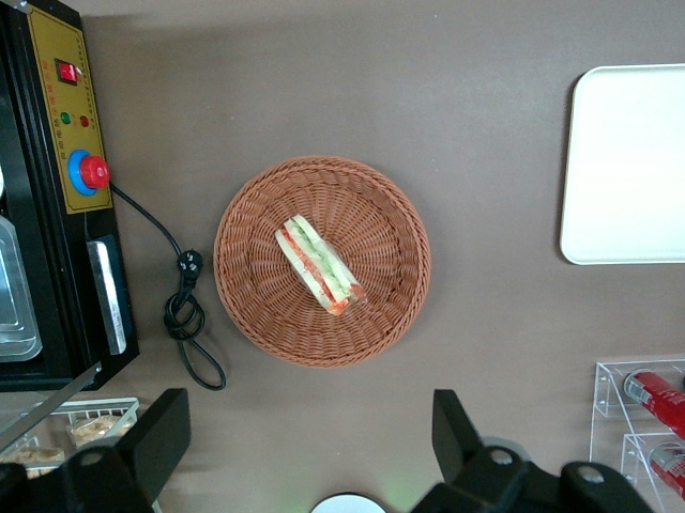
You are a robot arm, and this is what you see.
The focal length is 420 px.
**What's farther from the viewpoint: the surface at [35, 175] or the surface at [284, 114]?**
surface at [284, 114]

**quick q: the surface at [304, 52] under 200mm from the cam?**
nope

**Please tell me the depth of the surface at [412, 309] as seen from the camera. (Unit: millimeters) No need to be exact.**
570

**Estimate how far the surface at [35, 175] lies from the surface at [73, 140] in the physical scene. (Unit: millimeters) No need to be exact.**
72

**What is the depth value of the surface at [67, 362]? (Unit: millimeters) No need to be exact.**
497

